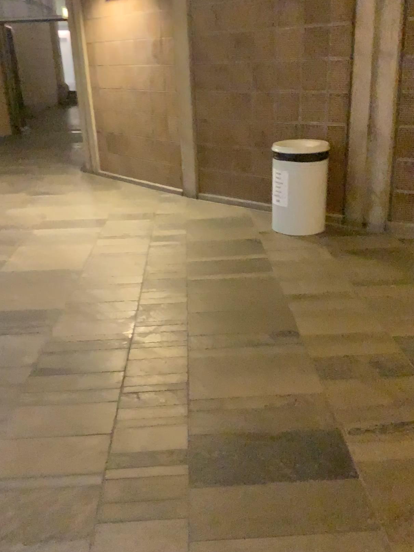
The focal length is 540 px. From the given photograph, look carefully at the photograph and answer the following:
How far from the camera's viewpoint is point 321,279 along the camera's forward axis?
3579 millimetres

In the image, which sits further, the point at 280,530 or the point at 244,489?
the point at 244,489

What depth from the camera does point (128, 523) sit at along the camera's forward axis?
5.82 ft

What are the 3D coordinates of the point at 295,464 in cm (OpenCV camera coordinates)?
(32, 68, 199)

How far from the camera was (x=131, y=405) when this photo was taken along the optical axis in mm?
2373

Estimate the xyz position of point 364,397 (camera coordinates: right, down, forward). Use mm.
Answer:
(681, 524, 2358)

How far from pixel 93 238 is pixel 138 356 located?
6.60 ft

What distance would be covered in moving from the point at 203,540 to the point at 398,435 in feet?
2.86

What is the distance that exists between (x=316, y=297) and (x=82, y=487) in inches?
73.8

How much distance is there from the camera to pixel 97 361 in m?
2.72

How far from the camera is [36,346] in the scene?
289 centimetres

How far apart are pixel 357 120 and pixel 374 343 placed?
2235mm

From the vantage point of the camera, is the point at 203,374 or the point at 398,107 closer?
the point at 203,374

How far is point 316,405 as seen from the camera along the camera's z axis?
91.5 inches

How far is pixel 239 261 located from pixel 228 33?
7.60ft

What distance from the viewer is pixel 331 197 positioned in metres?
4.73

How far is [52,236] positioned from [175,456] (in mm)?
2997

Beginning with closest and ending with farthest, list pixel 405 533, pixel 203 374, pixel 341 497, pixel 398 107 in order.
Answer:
pixel 405 533, pixel 341 497, pixel 203 374, pixel 398 107

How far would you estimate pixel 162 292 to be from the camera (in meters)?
3.47

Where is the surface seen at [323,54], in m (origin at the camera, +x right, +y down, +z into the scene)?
(0.94, -1.80, 4.34)

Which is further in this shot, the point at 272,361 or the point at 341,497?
the point at 272,361

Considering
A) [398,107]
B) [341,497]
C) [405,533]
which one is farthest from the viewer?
[398,107]

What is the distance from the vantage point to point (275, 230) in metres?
4.52
